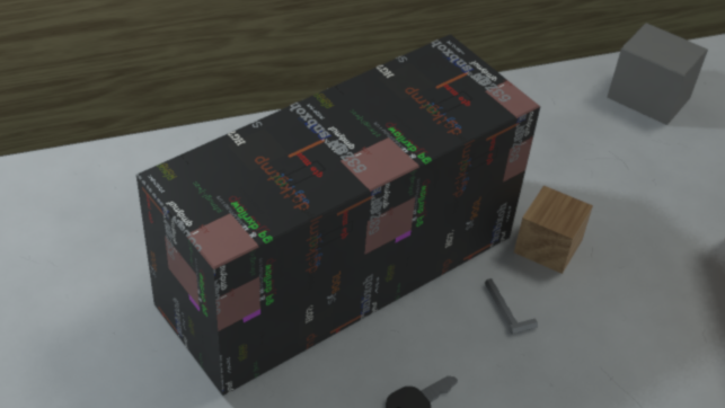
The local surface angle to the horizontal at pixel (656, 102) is 90 degrees.
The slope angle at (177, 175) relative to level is 0 degrees.
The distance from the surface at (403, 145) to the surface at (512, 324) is 13 cm.
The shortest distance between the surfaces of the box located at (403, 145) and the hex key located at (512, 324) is 2 cm.
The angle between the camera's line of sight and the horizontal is 46 degrees.
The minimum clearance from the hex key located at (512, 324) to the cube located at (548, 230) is 3 cm.
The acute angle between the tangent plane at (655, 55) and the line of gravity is 89 degrees.
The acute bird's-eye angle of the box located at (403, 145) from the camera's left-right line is 37 degrees.
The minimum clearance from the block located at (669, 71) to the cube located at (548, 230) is 13 cm.
